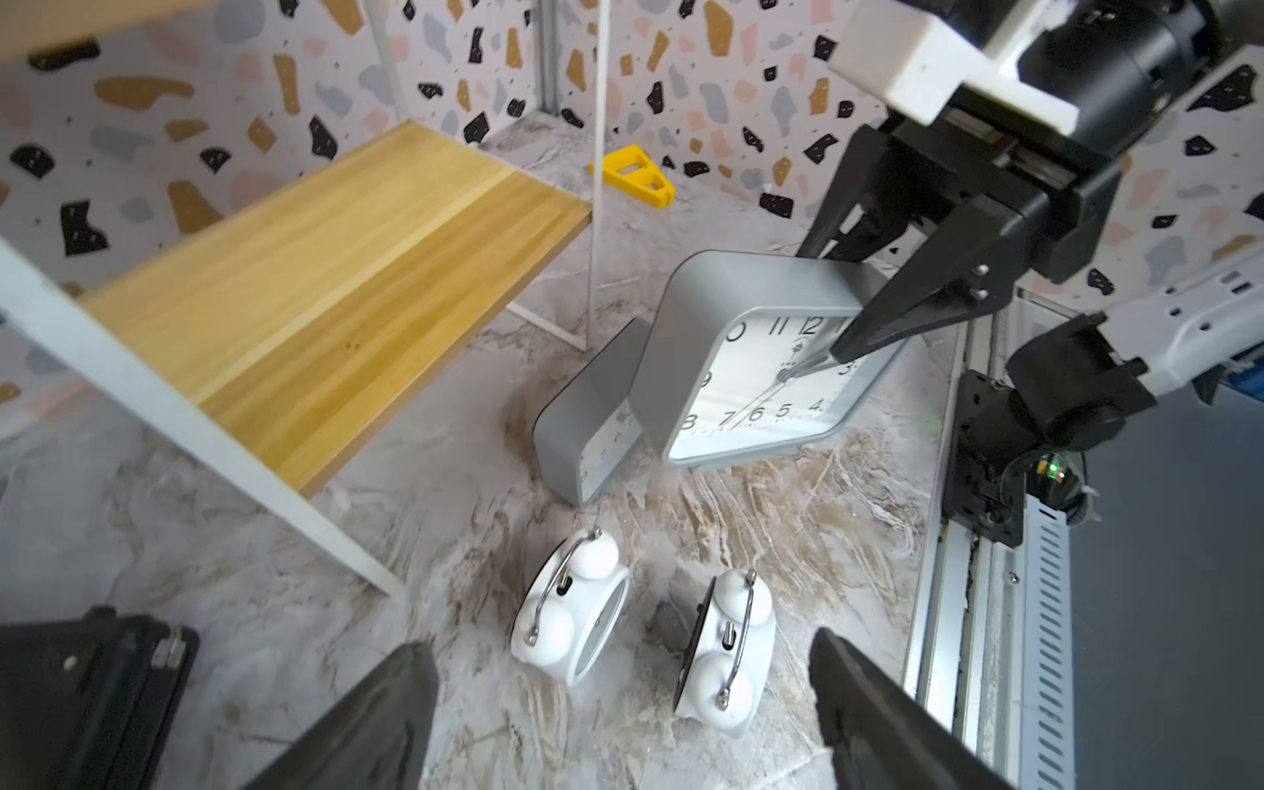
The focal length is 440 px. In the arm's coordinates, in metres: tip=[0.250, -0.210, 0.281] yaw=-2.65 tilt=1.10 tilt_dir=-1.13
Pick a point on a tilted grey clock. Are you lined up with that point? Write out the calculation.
Tilted grey clock: at (752, 382)
Spot straight below the gripper: (588, 726)
Offset right in the picture ≈ 0.075 m
Offset up in the picture ≈ 0.134 m
Picture right, in the arm's axes = (cos(yaw), sin(yaw)) = (cos(-2.65), sin(-2.65)) = (-0.882, -0.472)
Picture up, in the arm's axes = (-sin(yaw), cos(yaw)) = (0.472, -0.882)
Move = offset right × picture right + offset up × picture up = 0.075 × (-0.882, -0.472) + 0.134 × (0.472, -0.882) = (-0.003, -0.154) m
New position = tip + move = (0.250, -0.210) + (-0.003, -0.154) = (0.247, -0.364) m
Distance to move = √((-0.003)² + (-0.154)²) = 0.154 m
Lined up (within 0.02 m)? 0.154 ≥ 0.02, so no
